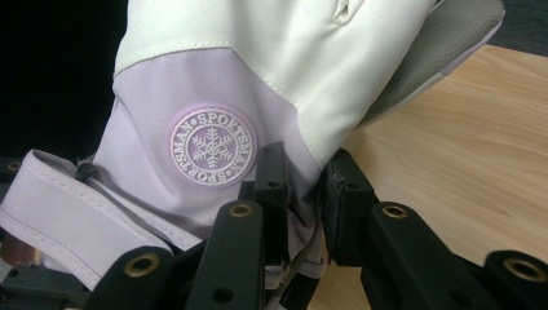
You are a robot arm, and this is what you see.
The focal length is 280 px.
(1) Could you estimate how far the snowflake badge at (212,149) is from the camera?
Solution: Roughly 3.6 inches from the viewpoint.
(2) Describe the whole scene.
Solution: A white and pale purple glove with a round snowflake logo is held up close to the camera by a black gripper. A light wood-grain surface is visible on the right, and the upper left is very dark.
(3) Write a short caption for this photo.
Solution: Robot gripper at a lilac and white glove
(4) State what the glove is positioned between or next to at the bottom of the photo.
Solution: The glove is between the black jaws of the gripper.
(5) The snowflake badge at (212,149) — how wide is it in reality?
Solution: Maybe 1.1 inches.
